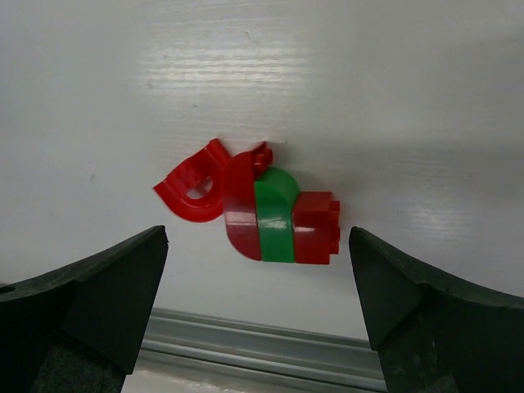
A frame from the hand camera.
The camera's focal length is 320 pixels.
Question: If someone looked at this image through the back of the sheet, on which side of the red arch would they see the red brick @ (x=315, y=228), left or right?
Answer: Left

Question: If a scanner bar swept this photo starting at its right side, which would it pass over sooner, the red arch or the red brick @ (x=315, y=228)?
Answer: The red brick

